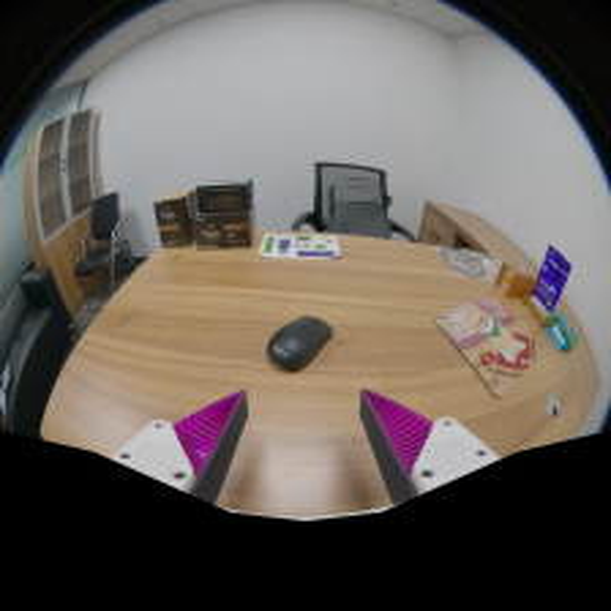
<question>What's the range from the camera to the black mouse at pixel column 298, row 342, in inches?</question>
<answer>Looking through the camera, the black mouse at pixel column 298, row 342 is about 12.3 inches away.</answer>
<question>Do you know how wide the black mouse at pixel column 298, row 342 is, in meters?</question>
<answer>A gripper closing on the black mouse at pixel column 298, row 342 needs an opening of about 0.056 meters.</answer>
